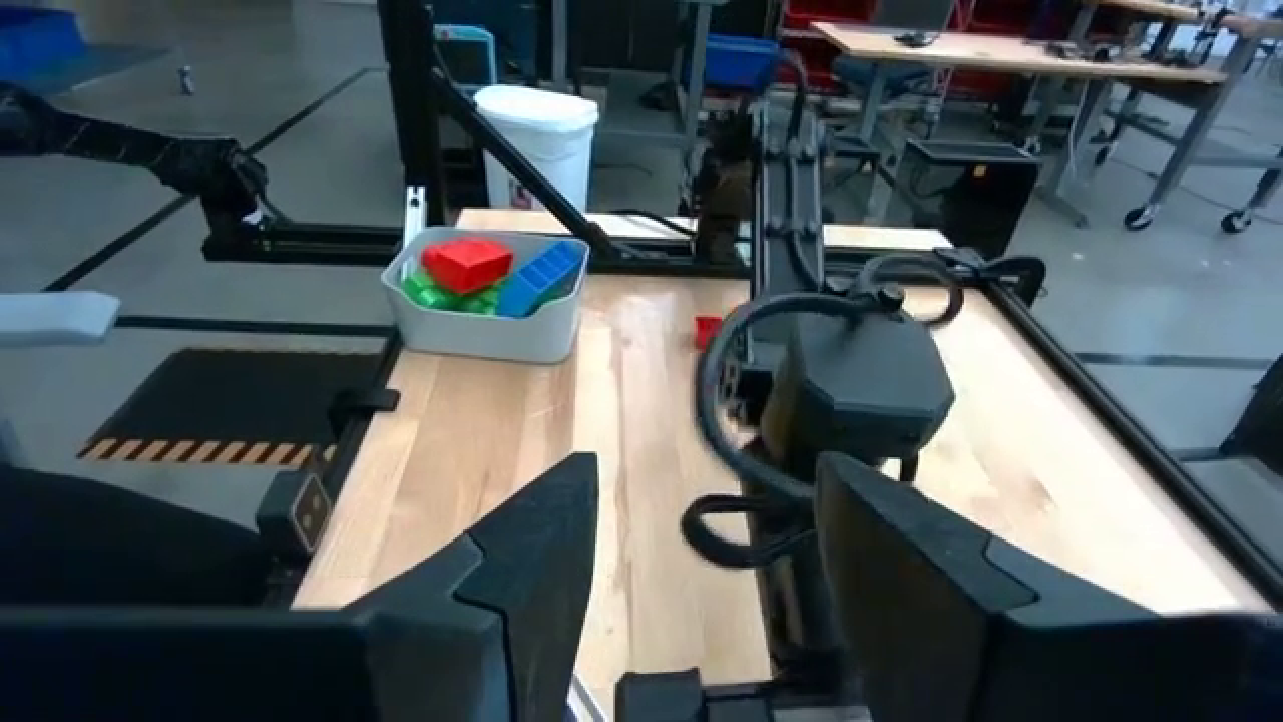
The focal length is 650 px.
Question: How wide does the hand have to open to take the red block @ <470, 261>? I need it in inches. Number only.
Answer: 3.4

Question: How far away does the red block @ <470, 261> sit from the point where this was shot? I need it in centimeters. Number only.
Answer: 65.7

